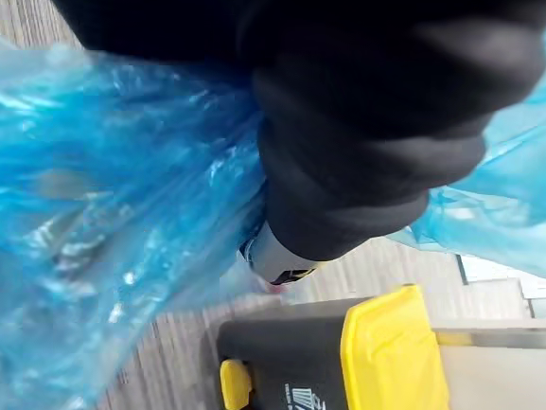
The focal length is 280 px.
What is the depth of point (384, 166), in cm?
6.1
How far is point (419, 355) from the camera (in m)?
0.574
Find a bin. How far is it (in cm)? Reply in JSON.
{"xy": [335, 372], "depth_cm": 47.4}
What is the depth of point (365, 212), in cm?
7.6
